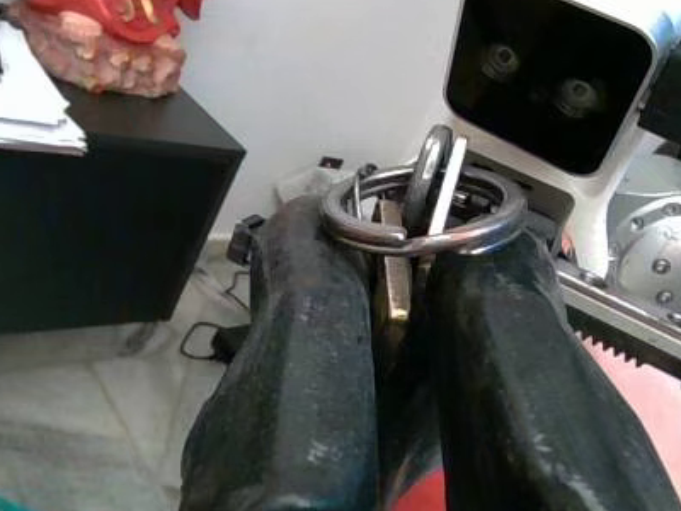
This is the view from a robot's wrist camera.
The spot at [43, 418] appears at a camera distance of 1134 mm.
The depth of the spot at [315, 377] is 63 mm.
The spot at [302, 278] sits 77 mm from the camera.
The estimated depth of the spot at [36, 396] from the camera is 1164 mm.
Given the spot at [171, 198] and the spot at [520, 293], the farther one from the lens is the spot at [171, 198].
